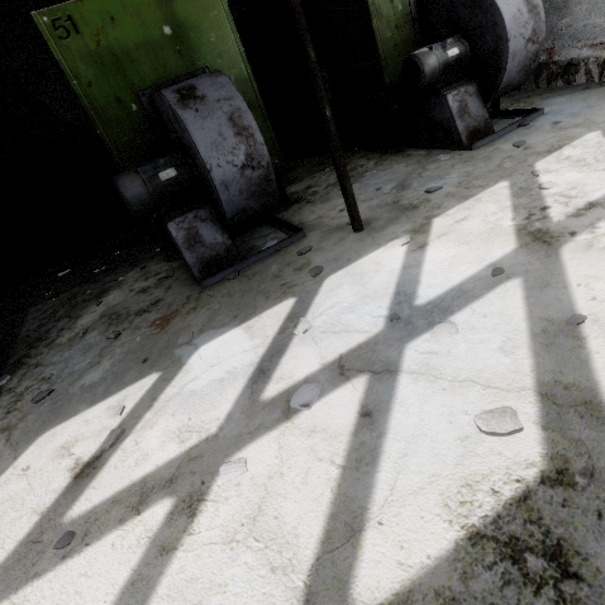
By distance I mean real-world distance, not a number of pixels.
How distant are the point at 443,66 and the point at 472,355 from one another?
4.53 metres

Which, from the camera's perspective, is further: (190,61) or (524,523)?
(190,61)

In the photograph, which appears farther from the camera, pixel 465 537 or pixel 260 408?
pixel 260 408

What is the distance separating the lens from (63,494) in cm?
256

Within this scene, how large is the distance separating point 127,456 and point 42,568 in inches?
26.5

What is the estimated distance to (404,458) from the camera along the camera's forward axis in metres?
1.95

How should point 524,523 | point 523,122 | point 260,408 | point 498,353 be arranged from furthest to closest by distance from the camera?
point 523,122 → point 260,408 → point 498,353 → point 524,523

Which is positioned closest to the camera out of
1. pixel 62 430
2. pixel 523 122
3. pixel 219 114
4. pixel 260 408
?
pixel 260 408

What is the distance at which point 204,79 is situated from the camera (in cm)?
413

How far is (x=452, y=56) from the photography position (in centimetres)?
523

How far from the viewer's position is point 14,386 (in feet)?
13.4

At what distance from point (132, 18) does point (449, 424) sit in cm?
523

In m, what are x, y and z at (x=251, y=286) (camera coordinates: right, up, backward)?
(-0.52, 0.17, -4.16)

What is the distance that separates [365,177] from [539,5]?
2901 mm

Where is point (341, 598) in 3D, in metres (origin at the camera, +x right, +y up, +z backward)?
(0.15, -1.13, -1.56)

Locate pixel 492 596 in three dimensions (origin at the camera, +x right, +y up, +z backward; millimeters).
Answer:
(662, -1019, -1398)

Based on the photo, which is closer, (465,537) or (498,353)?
(465,537)

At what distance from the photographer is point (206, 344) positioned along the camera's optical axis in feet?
11.4

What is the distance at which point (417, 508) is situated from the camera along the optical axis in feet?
5.70

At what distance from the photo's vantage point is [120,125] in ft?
15.8

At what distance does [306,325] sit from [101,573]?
1.91m

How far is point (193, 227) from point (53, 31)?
96.7 inches

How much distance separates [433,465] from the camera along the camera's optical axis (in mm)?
1873
